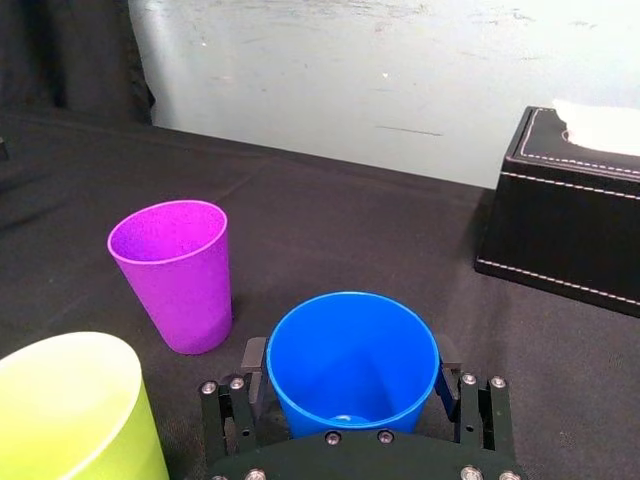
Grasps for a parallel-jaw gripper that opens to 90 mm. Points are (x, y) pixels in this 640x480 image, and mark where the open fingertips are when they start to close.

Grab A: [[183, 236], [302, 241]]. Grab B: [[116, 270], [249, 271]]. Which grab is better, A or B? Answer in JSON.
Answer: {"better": "B", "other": "finger_hits_object"}

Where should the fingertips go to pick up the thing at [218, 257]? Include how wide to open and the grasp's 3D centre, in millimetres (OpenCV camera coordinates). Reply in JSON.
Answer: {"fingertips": [[105, 292], [250, 250]], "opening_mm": 85, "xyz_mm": [-84, 14, 234]}

